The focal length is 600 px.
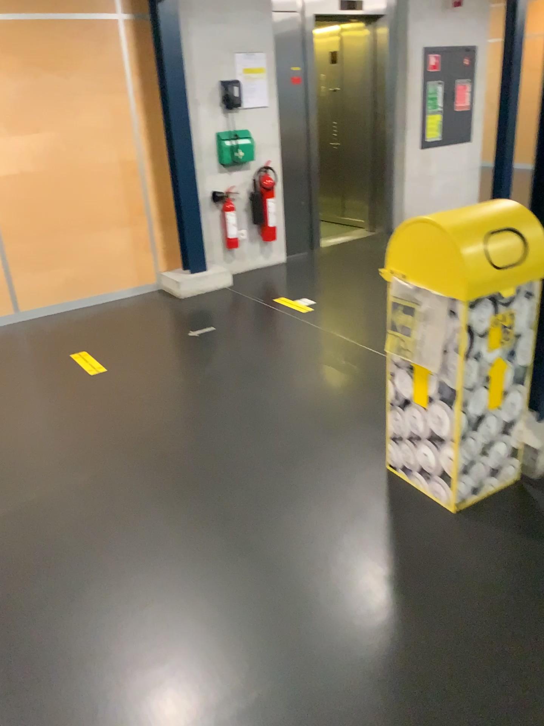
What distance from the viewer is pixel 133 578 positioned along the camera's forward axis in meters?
2.02

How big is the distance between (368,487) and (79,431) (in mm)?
1466

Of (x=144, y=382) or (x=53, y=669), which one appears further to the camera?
(x=144, y=382)

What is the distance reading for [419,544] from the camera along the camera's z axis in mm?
2088

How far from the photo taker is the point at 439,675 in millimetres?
1615

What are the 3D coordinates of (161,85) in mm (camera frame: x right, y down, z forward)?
(-848, -2095, 4668)

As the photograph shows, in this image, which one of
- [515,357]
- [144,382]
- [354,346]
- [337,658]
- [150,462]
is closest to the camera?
[337,658]

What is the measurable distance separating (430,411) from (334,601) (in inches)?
29.7

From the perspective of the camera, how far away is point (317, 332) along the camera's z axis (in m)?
3.98

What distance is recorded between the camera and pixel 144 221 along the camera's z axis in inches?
196

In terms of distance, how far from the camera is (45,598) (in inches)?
77.1

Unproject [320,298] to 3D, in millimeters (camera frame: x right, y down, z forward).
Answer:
(378, -438, 4602)

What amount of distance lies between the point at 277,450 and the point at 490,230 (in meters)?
1.31

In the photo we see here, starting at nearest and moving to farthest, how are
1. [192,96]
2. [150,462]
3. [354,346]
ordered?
[150,462] < [354,346] < [192,96]

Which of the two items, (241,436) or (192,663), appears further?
(241,436)

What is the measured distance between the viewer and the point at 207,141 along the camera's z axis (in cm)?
495

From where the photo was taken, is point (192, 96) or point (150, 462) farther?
point (192, 96)

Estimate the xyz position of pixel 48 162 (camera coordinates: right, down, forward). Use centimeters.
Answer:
(-163, -141, 440)

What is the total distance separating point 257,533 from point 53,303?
3.21 metres

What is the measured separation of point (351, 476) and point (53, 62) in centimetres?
361

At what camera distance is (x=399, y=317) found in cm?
219

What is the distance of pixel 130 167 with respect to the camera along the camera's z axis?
15.6 feet

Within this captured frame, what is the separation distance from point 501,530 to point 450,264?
3.18 ft
